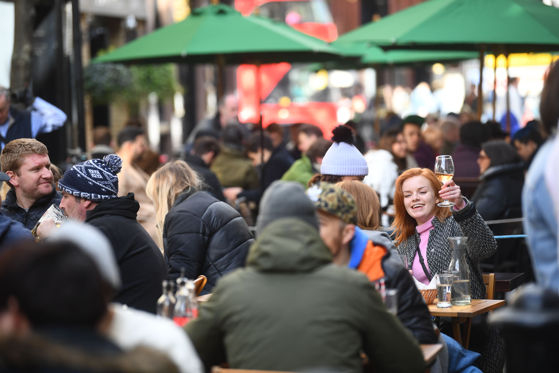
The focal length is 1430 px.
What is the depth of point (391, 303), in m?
6.285
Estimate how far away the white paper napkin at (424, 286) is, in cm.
875.8
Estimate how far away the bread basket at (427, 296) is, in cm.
867.2
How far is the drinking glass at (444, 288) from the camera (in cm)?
856.2
